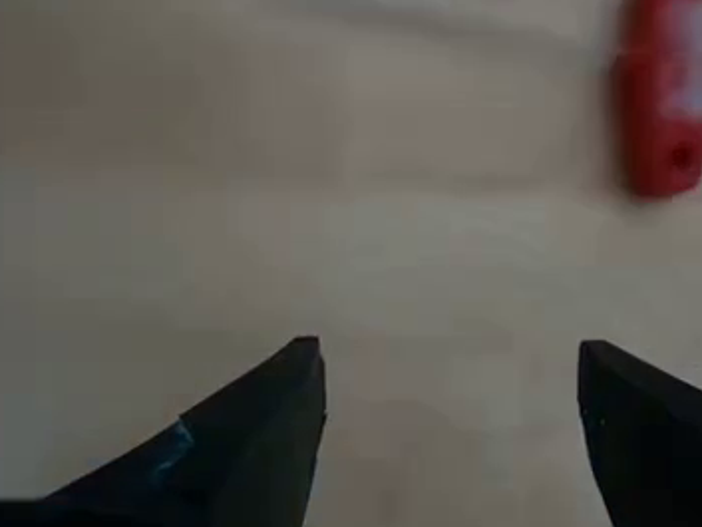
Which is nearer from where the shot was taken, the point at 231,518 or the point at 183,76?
the point at 231,518

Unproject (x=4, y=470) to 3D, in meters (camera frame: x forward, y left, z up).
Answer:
(0.143, 0.074, -0.044)

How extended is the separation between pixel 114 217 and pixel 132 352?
3.2 cm

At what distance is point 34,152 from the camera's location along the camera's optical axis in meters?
0.156

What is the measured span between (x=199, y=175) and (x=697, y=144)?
13.0 cm

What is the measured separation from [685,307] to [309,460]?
0.122 meters

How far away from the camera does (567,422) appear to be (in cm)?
16.0

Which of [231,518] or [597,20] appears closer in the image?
[231,518]

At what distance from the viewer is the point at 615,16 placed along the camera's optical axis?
0.183m

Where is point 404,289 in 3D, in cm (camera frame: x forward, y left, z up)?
(16.1, -1.3, -0.6)

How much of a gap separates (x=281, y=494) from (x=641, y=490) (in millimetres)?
47

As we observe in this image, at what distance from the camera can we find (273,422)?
7.5 cm

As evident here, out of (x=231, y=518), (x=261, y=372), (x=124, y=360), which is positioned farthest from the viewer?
(x=124, y=360)

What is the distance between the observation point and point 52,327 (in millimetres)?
150

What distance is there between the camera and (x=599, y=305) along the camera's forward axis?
6.54 inches

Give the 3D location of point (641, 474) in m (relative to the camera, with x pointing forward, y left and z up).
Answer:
(0.083, -0.038, -0.028)

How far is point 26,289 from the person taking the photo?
0.151 m

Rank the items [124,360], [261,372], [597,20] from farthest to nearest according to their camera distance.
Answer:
1. [597,20]
2. [124,360]
3. [261,372]

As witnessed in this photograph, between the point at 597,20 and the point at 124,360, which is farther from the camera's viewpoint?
the point at 597,20

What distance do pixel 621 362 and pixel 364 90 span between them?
0.342 ft

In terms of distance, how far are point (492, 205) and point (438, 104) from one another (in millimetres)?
31

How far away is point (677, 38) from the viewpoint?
17.1 centimetres

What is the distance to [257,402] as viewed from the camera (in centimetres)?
7.9
